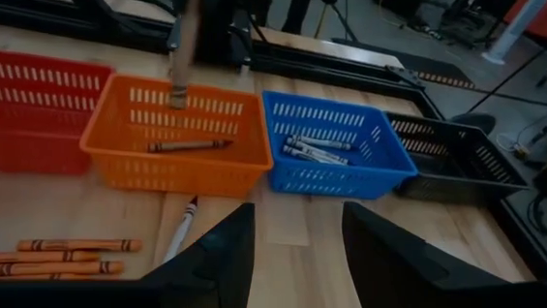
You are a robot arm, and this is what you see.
The black basket at pixel (446, 160) or the blue basket at pixel (338, 140): which one is nearer the fingertips?
=> the blue basket
How far is the red basket at pixel (23, 108) displaced sideways from the gripper fingers?
=> left: 26.3 centimetres
How far away along the pointing direction is the red basket at pixel (23, 108) from the gripper fingertips?
=> 22.2 centimetres
